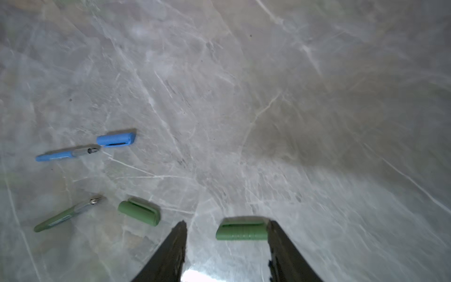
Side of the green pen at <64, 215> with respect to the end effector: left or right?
My answer: left.
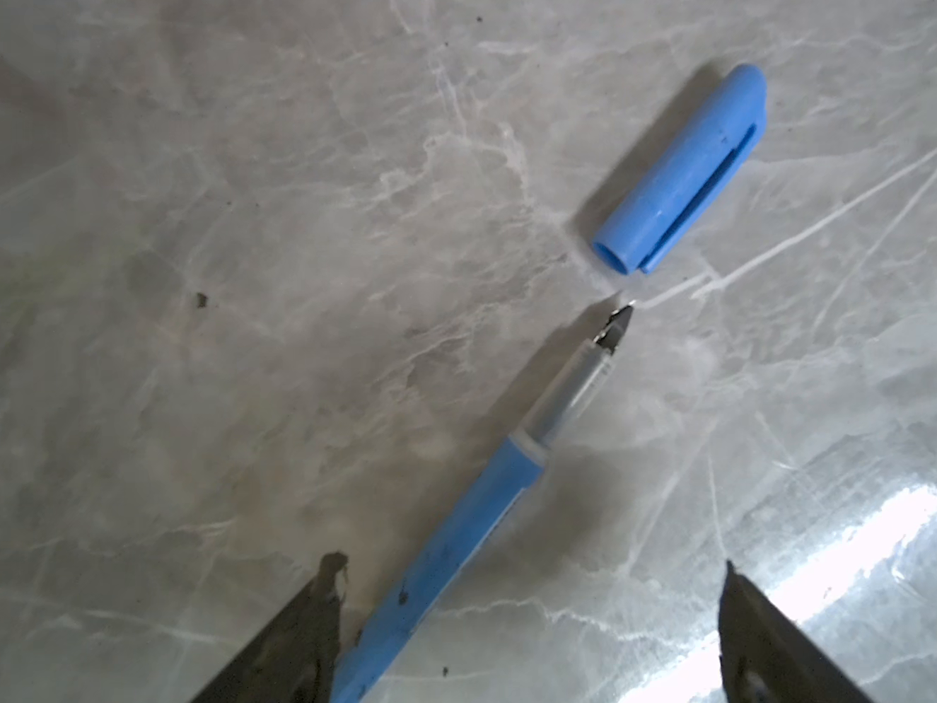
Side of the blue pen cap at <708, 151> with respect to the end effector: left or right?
My answer: right.
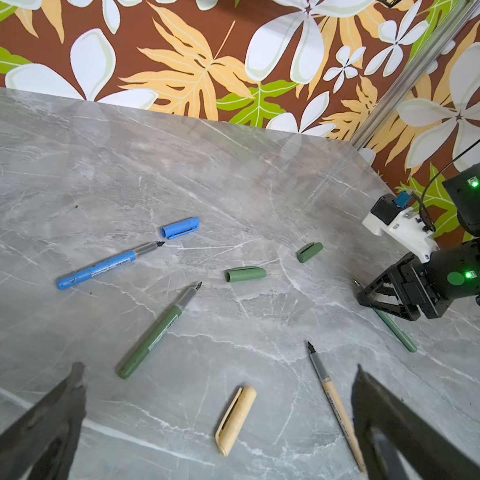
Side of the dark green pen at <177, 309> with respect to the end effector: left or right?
My answer: left.
